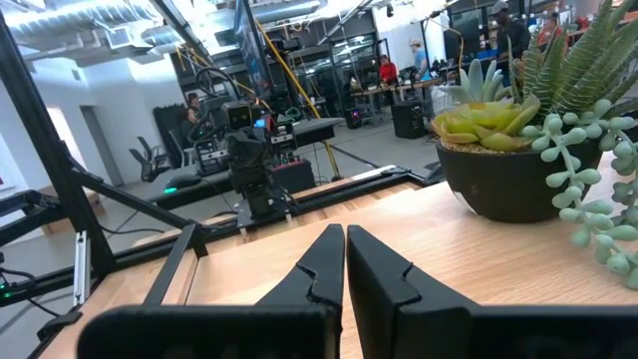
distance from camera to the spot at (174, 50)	5.4 m
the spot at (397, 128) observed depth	5.6 m
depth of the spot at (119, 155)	5.7 m
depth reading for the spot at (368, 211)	0.3 m
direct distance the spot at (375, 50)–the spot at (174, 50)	3.5 m
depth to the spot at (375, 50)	5.8 m
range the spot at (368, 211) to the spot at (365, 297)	0.2 m
